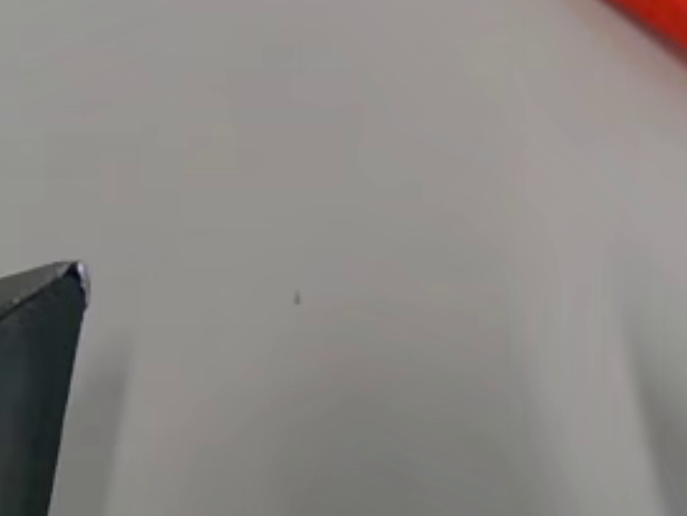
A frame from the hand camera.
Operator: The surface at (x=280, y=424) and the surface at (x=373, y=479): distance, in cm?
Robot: 1.4 cm
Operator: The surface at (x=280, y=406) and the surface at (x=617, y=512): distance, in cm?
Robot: 4.5 cm
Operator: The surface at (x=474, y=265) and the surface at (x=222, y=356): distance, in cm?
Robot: 4.1 cm
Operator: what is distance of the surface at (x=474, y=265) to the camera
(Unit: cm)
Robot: 15.0 cm
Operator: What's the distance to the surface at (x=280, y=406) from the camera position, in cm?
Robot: 13.0 cm
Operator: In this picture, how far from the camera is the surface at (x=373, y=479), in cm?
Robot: 12.5 cm
